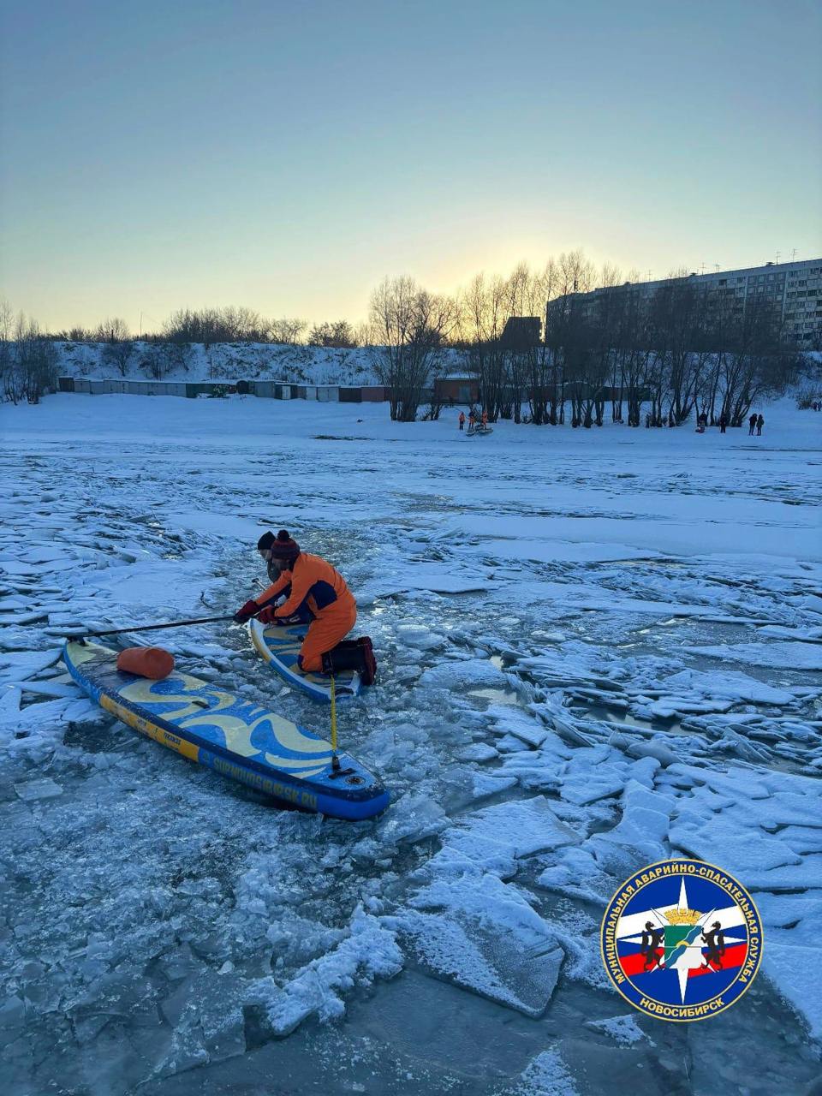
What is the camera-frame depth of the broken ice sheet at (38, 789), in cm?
411.3
